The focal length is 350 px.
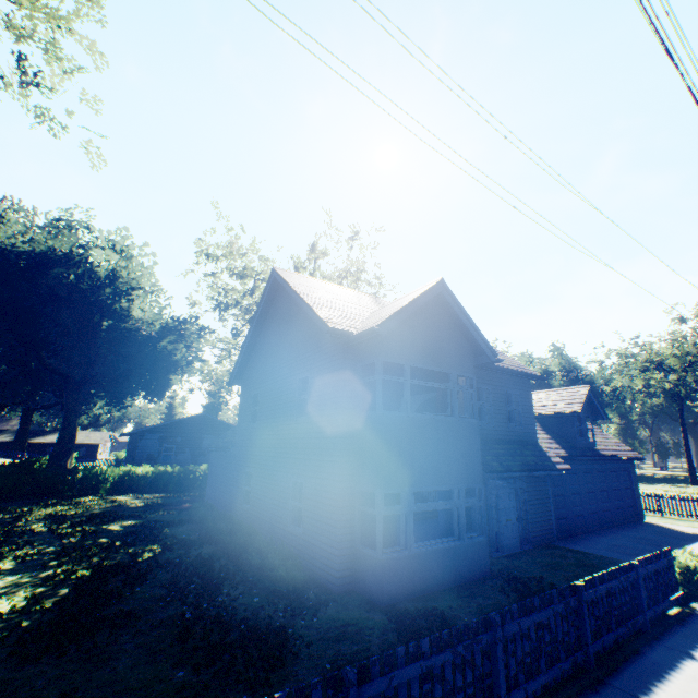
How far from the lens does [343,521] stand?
9375 mm

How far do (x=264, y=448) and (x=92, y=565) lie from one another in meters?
6.30

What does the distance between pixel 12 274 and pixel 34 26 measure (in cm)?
3321

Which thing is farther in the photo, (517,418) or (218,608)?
(517,418)

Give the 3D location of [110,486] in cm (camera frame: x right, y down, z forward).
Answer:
(-1745, 1011, 2556)

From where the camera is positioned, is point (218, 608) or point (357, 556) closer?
point (218, 608)

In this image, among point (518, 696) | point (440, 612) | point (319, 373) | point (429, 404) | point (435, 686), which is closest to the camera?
point (435, 686)

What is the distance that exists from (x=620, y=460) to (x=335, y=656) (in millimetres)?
20176

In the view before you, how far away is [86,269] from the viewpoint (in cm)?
3262

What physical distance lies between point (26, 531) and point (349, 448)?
573 inches

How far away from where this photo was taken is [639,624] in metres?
7.29

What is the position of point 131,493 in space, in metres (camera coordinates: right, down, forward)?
(-15.69, 10.42, 25.17)

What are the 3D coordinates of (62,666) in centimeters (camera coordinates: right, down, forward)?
(-474, 526, 577)

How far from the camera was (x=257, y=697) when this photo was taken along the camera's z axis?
5164 millimetres

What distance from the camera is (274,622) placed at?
7.38 metres

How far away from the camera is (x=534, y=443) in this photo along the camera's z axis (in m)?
15.0

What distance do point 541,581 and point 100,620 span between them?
1099cm

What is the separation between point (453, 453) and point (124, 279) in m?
36.0

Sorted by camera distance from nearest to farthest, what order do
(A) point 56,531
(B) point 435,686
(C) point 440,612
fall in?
1. (B) point 435,686
2. (C) point 440,612
3. (A) point 56,531

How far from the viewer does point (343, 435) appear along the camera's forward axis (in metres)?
9.95

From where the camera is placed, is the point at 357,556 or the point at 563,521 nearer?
the point at 357,556

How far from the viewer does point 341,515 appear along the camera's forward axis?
940 cm

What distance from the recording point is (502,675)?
4.80 metres
